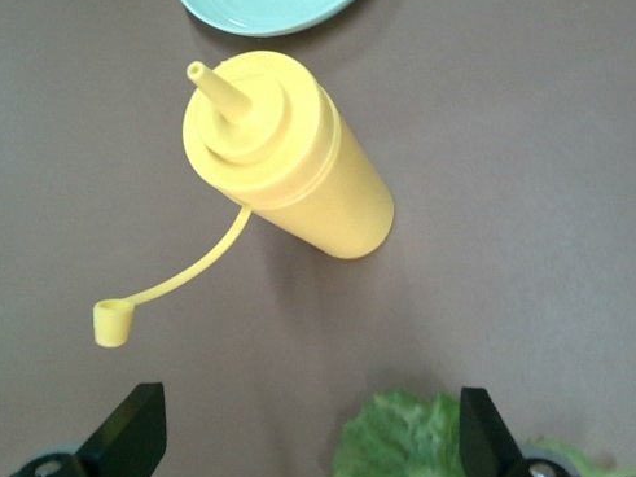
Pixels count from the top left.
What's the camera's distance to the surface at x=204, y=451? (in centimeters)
It's about 35.4 cm away.
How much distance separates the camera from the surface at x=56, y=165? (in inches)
It's 17.6 in away.
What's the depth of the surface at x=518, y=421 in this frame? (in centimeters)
The camera is 29.7 cm from the surface at x=518, y=421.
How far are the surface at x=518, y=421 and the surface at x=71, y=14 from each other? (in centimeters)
Straight line: 51.4 cm.
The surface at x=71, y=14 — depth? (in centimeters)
The surface at x=71, y=14 sits about 48.1 cm away.
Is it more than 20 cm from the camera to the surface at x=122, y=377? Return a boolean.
True
